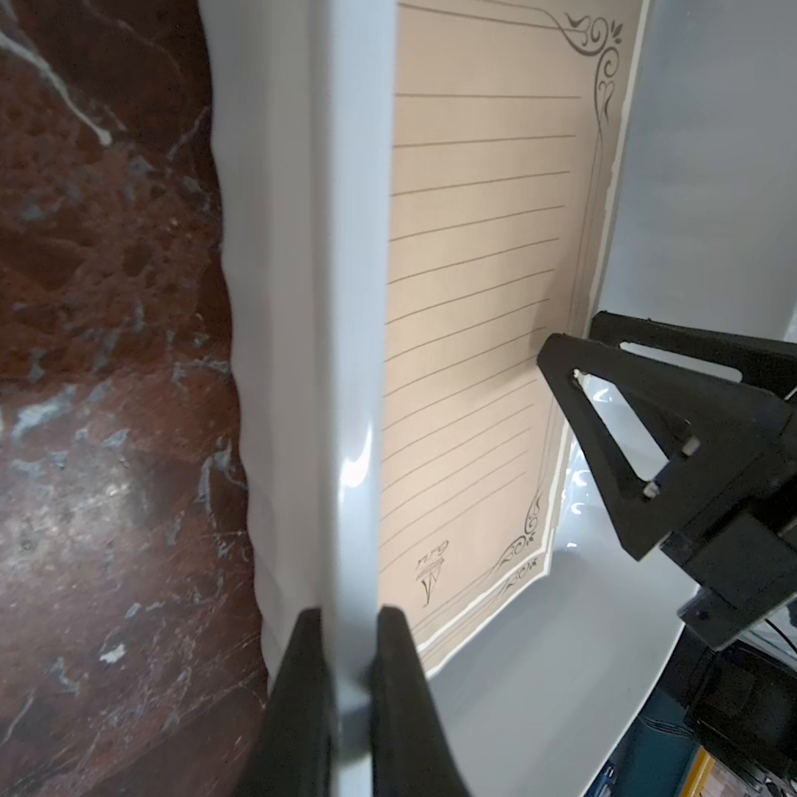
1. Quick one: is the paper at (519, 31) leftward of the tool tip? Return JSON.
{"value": false}
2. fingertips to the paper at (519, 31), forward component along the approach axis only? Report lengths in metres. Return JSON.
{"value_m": 0.113}
